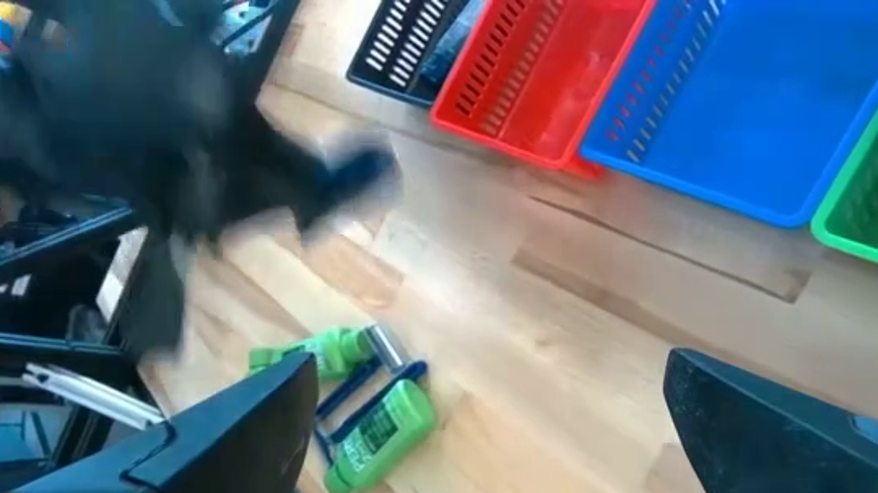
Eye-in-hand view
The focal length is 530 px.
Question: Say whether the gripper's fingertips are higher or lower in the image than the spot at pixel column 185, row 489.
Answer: higher

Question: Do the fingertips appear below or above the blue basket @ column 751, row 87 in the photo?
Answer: below

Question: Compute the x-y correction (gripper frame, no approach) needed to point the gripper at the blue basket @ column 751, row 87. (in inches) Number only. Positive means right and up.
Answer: (+5.8, +2.3)

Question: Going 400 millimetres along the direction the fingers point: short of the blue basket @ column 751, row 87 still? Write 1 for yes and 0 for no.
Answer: 0

